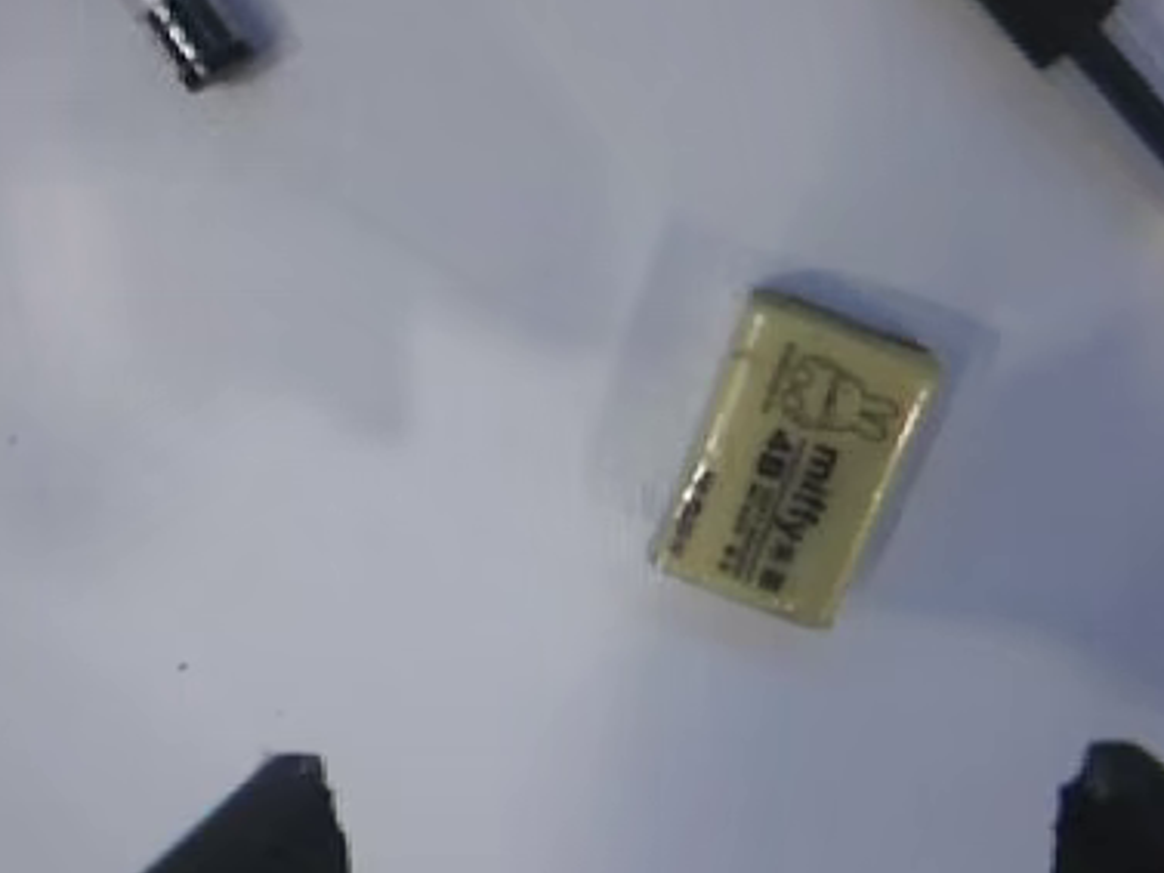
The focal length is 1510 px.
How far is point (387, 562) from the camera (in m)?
0.18
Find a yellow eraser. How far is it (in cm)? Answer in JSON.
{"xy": [825, 396], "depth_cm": 15.9}
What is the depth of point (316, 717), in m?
0.19
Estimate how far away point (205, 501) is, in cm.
18.2
